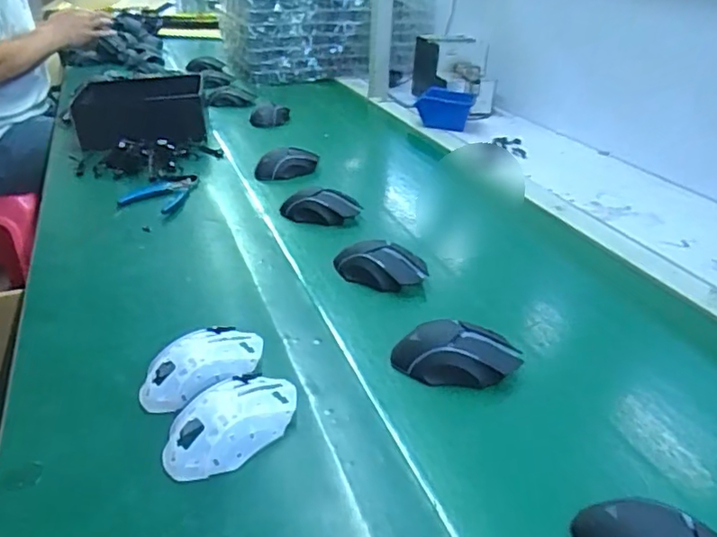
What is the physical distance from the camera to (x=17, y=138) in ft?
4.744

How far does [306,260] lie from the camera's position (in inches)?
29.24

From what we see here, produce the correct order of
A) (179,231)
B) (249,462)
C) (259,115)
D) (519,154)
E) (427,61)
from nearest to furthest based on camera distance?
1. (249,462)
2. (179,231)
3. (519,154)
4. (259,115)
5. (427,61)

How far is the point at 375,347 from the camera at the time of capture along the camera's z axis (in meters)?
0.587

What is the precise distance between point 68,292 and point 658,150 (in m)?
1.379

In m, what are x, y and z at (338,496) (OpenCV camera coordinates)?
(-0.015, 0.166, 0.427)

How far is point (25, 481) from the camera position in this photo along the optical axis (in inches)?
17.42

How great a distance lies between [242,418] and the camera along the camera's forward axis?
46.0cm

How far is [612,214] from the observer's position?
2.896 feet

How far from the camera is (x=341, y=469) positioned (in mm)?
447

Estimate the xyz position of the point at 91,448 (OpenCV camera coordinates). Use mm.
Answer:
(-214, 144, 472)

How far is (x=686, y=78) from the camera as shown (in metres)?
1.368

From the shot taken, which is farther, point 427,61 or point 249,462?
point 427,61

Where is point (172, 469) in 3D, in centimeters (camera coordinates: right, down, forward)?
(-14.1, 15.2, 44.4)

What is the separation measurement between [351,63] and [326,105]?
244 mm

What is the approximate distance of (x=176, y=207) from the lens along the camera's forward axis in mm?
857

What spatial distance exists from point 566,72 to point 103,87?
105.3cm

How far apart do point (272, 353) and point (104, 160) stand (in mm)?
609

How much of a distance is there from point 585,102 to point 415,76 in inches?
16.95

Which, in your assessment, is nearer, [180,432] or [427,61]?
[180,432]

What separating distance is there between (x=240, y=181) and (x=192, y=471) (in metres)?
0.598

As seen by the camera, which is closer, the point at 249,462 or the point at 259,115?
the point at 249,462

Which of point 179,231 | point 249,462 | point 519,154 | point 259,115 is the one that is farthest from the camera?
point 259,115
